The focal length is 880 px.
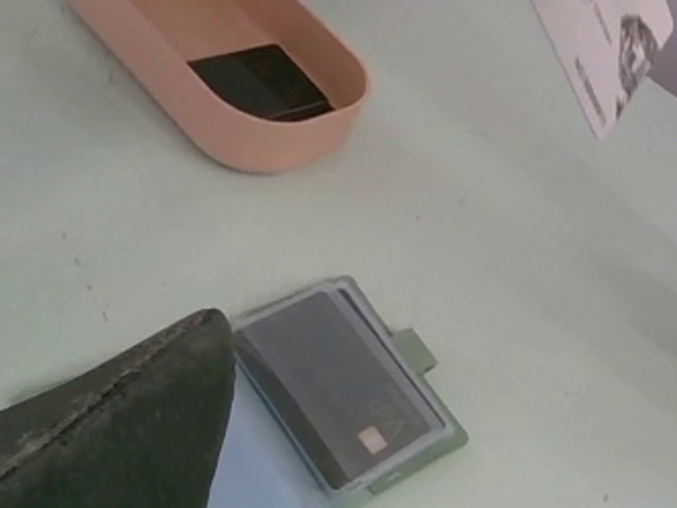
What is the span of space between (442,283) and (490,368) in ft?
0.182

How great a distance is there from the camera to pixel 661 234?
55.7cm

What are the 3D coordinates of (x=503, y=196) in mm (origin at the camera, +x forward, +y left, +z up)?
(534, -103, 36)

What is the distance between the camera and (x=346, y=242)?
46.9cm

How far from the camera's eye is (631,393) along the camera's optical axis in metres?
0.459

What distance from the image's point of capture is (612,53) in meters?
0.245

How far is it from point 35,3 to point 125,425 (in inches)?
18.00

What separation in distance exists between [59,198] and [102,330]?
0.249 ft

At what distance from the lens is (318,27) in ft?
1.716

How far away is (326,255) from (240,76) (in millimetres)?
128

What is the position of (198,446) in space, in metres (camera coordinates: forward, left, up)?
(0.137, 0.020, -0.029)

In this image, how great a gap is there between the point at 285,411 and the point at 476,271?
0.152 m

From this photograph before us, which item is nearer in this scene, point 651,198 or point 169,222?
point 169,222

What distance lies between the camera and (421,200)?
0.510 m

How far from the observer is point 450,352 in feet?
1.451

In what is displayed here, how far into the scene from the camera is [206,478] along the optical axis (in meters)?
0.142

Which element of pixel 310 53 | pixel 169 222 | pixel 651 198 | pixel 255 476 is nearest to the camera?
pixel 255 476

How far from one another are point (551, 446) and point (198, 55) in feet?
0.971

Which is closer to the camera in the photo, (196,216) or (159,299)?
(159,299)

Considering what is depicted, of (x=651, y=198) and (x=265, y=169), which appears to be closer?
(x=265, y=169)

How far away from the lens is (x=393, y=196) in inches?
19.81

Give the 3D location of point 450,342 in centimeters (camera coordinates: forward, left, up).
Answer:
(44.6, -5.8, -4.5)

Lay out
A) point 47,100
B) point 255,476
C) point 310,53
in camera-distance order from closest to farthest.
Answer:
point 255,476 → point 47,100 → point 310,53
